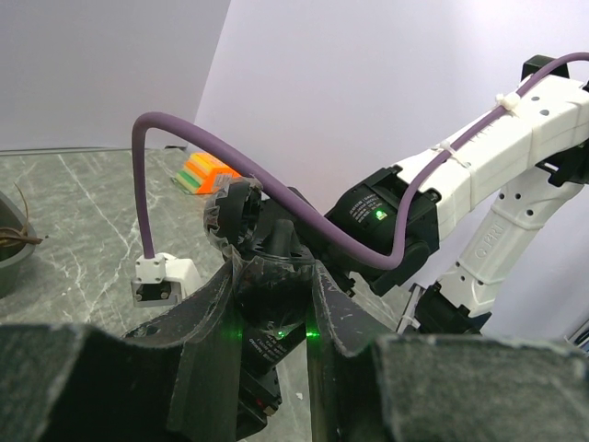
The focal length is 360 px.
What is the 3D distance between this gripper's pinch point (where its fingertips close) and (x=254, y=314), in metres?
0.036

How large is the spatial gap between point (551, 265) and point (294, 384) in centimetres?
56.6

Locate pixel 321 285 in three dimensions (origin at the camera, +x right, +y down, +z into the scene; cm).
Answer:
(0.9, 1.9, 10.9)

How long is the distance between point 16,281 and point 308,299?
440 mm

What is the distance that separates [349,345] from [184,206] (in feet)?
2.270

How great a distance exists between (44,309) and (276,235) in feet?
1.295

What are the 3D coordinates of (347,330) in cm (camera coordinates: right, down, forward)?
(1.2, 2.3, 7.9)

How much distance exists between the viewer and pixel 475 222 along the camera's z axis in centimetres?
73.4

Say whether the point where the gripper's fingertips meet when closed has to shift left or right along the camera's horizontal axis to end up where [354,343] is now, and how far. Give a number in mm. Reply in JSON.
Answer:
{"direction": "right", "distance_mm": 18}

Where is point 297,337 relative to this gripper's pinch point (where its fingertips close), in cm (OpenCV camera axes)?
(0.9, 7.5, 14.3)

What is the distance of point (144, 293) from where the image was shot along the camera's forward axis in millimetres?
283

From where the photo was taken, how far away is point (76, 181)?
0.643 metres

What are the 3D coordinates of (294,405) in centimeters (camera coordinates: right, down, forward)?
(0.1, 21.1, 41.6)

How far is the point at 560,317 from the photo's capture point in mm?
700

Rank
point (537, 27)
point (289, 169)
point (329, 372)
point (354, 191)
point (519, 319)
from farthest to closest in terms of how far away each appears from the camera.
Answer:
point (289, 169), point (519, 319), point (537, 27), point (354, 191), point (329, 372)

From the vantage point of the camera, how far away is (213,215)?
108 mm

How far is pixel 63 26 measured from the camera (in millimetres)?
619

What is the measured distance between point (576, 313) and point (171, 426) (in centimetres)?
85.4

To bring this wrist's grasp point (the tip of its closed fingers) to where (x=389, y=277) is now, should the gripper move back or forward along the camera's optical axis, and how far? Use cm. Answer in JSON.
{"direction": "forward", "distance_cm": 12.4}

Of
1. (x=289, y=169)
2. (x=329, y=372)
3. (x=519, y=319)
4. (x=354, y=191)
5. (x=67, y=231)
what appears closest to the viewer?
(x=329, y=372)

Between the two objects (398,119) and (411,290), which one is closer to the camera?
(398,119)

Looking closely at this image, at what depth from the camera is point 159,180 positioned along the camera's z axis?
0.771 meters

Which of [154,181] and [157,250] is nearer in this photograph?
[157,250]

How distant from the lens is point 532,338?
0.732 m

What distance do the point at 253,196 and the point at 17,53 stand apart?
70.6cm

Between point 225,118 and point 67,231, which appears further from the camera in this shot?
point 225,118

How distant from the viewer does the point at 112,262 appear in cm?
50.0
